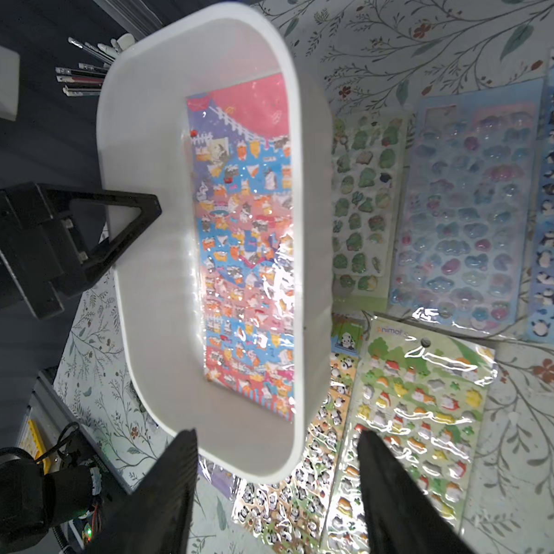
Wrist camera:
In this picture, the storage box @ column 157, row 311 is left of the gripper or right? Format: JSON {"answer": "left"}
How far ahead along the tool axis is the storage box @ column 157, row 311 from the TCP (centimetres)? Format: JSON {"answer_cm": 14.9}
